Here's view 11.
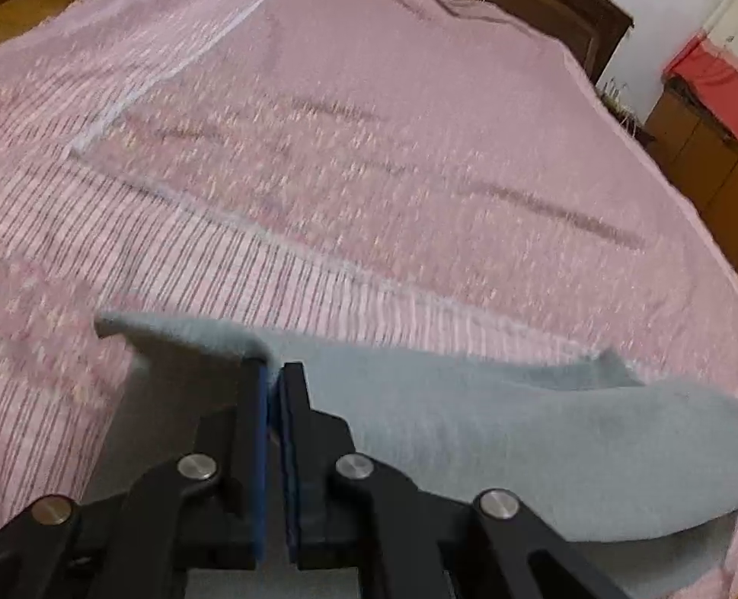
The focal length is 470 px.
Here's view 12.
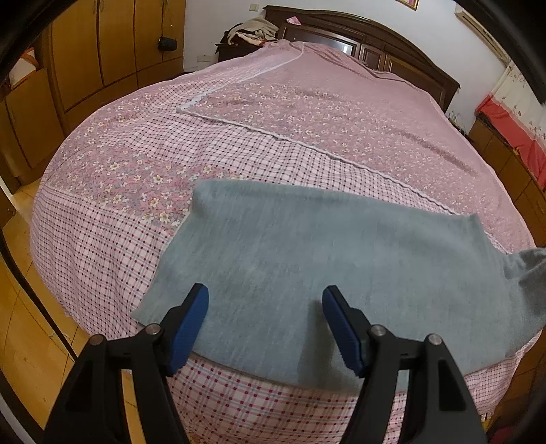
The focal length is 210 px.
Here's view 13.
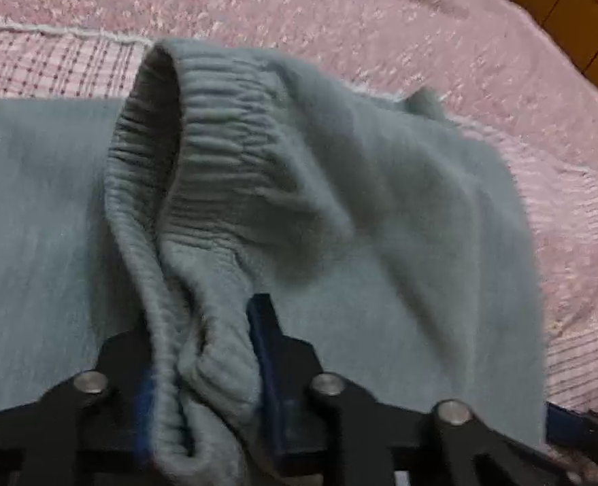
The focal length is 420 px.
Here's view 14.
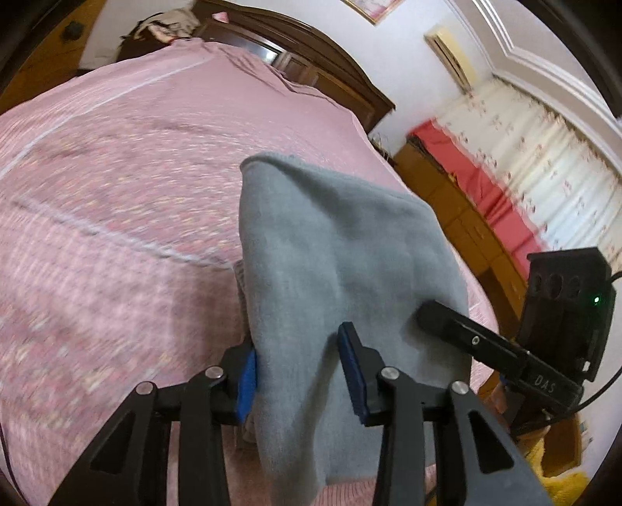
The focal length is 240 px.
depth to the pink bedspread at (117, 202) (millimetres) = 162
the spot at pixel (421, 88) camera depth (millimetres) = 1757
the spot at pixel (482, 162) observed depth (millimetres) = 1725
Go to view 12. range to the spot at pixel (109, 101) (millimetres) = 1081
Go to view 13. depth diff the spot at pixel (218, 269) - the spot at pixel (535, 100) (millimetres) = -296
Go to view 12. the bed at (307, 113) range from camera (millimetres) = 298
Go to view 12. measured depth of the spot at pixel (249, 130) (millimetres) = 238
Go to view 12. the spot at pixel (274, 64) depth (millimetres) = 636
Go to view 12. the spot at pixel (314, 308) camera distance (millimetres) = 128
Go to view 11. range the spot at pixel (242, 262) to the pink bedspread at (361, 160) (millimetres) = 196
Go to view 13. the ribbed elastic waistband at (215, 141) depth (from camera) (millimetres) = 102
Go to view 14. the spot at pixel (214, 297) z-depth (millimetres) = 176
